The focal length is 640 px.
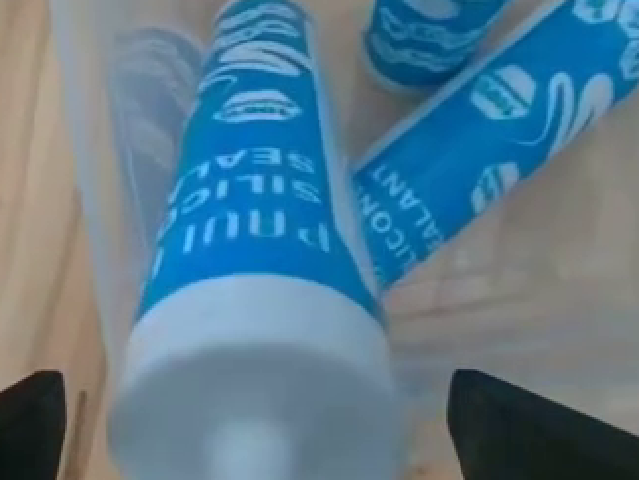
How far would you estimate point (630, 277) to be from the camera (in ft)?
0.947

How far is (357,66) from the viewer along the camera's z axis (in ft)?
0.974

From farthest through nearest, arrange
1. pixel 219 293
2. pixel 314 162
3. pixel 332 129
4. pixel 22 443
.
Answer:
pixel 332 129 > pixel 314 162 > pixel 219 293 > pixel 22 443

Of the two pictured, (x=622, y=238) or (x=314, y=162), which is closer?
(x=314, y=162)

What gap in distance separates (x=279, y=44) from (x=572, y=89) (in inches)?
4.32

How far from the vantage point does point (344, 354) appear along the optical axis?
0.315 ft

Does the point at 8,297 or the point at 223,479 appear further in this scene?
the point at 8,297

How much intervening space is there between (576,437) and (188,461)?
55mm

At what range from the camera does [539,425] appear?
88 mm

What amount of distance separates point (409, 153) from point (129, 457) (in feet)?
0.556

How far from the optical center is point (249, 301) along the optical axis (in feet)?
0.321

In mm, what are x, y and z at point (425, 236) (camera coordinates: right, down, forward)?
(37, -1, 244)

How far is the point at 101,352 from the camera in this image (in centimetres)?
28.1

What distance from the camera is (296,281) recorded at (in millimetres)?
103

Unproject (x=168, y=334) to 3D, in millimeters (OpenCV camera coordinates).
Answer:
(-23, 15, 96)

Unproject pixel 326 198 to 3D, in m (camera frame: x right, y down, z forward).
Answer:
(0.001, -0.008, 0.131)

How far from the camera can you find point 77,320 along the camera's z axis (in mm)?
281

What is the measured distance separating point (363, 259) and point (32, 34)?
0.815ft

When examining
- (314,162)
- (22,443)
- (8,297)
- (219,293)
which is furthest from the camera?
(8,297)

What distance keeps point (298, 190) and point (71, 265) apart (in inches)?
7.61

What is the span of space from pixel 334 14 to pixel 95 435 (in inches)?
8.64

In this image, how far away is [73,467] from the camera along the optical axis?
0.273 meters

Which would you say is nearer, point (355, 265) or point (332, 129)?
point (355, 265)
